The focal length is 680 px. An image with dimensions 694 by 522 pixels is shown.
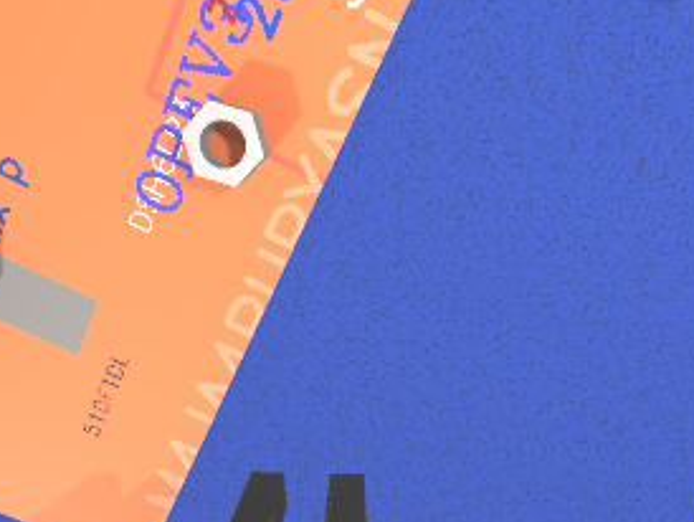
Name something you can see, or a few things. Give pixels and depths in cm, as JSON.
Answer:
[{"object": "nut", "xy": [203, 153], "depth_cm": 25.0}]

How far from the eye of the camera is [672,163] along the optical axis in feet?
0.831

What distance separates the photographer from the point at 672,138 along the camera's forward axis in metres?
0.252

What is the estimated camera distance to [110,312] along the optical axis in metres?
0.276

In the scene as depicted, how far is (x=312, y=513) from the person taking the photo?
0.957 feet

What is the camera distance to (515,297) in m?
0.267
